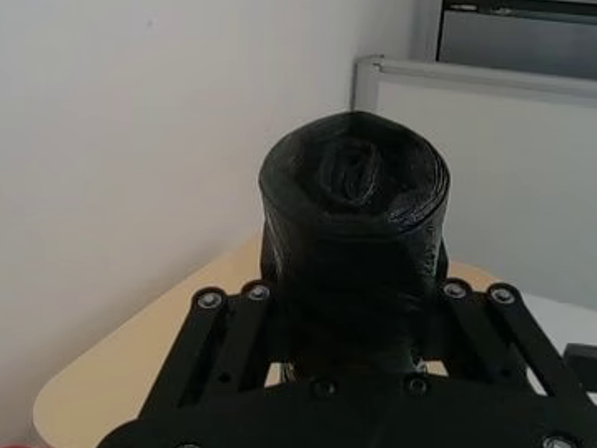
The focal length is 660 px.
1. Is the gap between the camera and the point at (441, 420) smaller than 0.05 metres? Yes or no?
no
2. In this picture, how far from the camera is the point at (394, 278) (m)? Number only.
0.141
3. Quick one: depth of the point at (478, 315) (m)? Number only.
0.152
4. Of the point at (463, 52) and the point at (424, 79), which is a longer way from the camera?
point at (463, 52)
